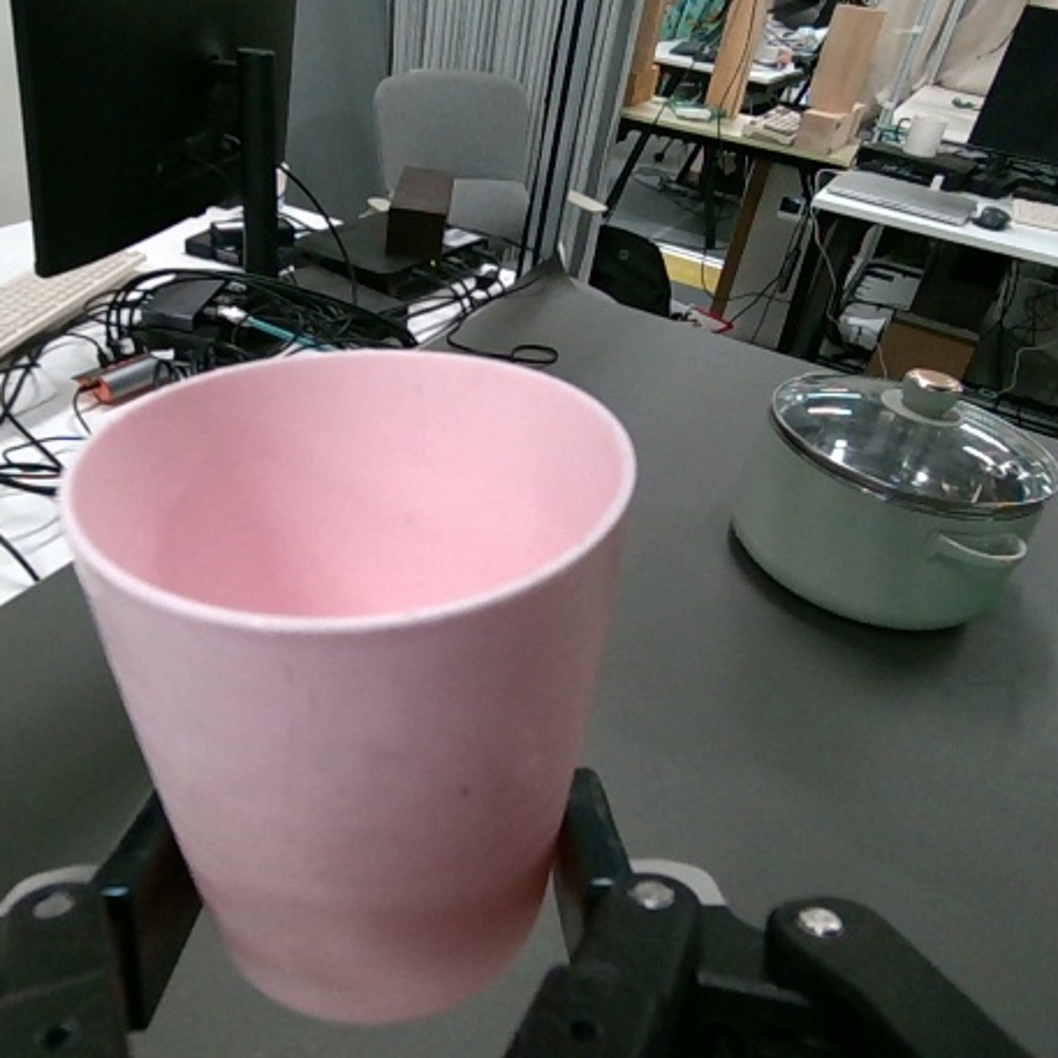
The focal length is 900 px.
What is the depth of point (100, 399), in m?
0.95
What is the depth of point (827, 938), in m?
0.10
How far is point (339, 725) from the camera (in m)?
0.08
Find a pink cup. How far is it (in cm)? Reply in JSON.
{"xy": [346, 554], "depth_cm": 14.8}
